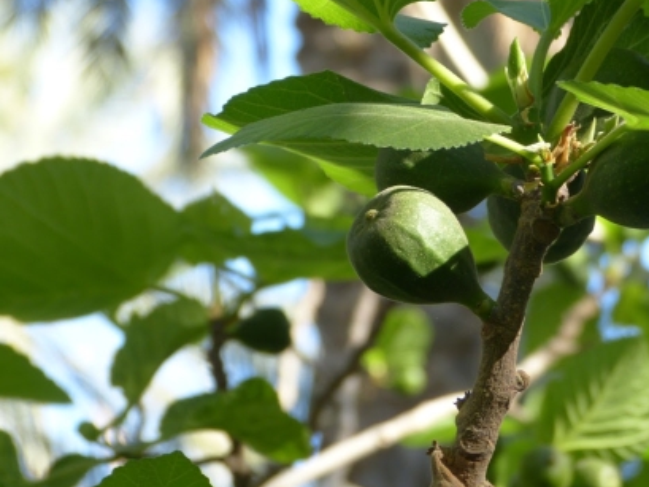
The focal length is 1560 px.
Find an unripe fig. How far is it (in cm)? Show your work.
Pixel: (414, 251)
Endpoints: (360, 211), (491, 308)
Apparent size = √((491 − 360)² + (308 − 211)²) = 163 px
Physical size ≈ 4.7 cm
Depth = focal length × physical size ÷ apparent size = 1560 × 4.7 ÷ 163 = 45.0 cm
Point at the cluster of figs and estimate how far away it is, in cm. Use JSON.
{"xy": [465, 178], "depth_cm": 48.0}
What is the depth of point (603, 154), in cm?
45.6
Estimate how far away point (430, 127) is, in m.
0.431
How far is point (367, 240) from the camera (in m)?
0.455
